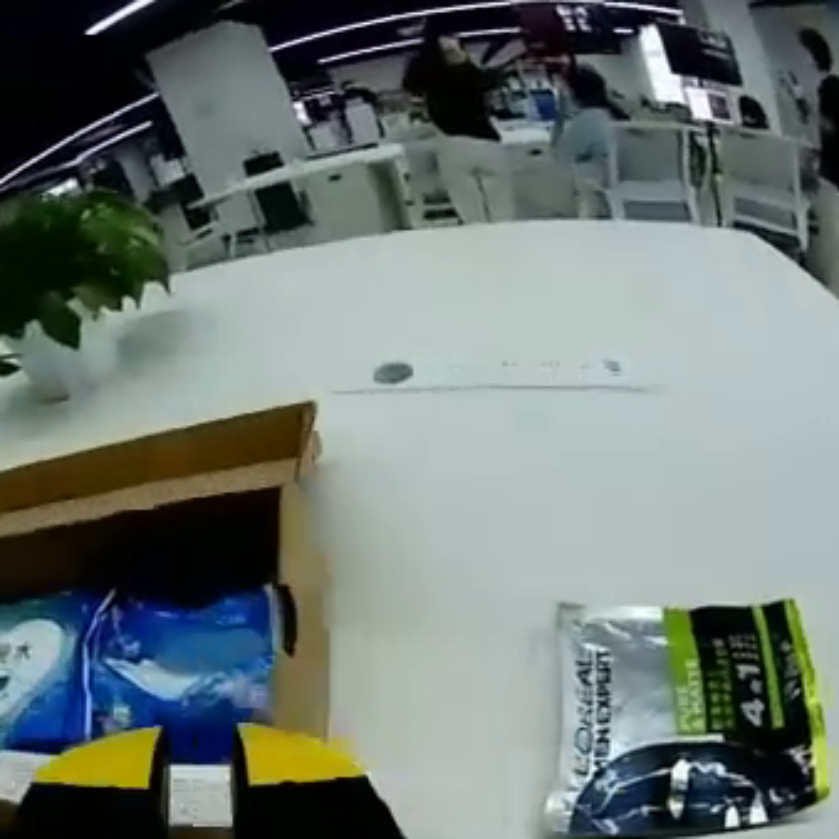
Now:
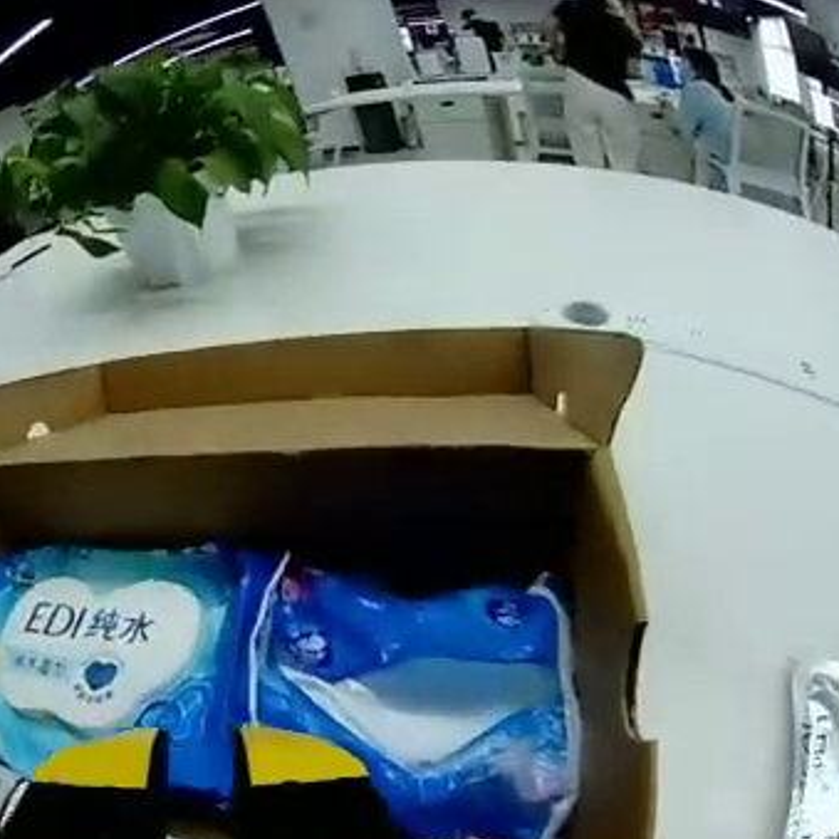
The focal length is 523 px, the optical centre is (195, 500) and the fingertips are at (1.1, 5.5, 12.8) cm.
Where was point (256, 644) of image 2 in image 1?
[88, 645]
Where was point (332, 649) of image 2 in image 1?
[143, 646]
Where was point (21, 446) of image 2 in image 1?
out of view
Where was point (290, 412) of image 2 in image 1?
[121, 491]
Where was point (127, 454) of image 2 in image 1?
[12, 532]
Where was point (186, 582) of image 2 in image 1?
[53, 617]
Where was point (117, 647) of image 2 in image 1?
[10, 665]
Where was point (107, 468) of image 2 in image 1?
[0, 544]
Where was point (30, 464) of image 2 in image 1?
out of view
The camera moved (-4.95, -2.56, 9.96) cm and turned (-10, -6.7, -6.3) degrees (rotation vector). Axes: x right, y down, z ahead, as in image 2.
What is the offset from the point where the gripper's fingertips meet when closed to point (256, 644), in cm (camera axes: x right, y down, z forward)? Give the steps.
In image 1: (88, 645)
Lens distortion: small
Corrected for the turn = (88, 645) rotated by (10, 6.7, 6.3) degrees = (143, 540)
Disparity in x = 143 - 256 = -113 px
Pixels from centre = 143 - 195 = -52 px
Depth = (focal length · move right - pixels from centre · move ahead) / disparity = (523 · (-4.95) - (-52) · 9.96) / (-113) = (-2588.85 - (-517.92)) / (-113) = -2070.93 / (-113) = 18.3 cm
Right of the camera ≈ 2.2 cm
Down from the camera ≈ 5.2 cm
Offset = (right, down, depth) - fingertips = (2.2, 5.2, 18.3) - (1.1, 5.5, 12.8) = (1.1, -0.3, 5.5) cm
Would the fingertips close on that exact spot? no
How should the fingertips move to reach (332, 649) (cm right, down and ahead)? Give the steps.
In image 1: (143, 646)
Lens distortion: too large to triangulate
Estimated depth ≈ 16.3 cm
Right of the camera ≈ 4.5 cm
Down from the camera ≈ 4.9 cm
Offset = (right, down, depth) - fingertips = (4.5, 4.9, 16.3) - (1.1, 5.5, 12.8) = (3.4, -0.6, 3.5) cm
Would the fingertips close on that exact spot? no
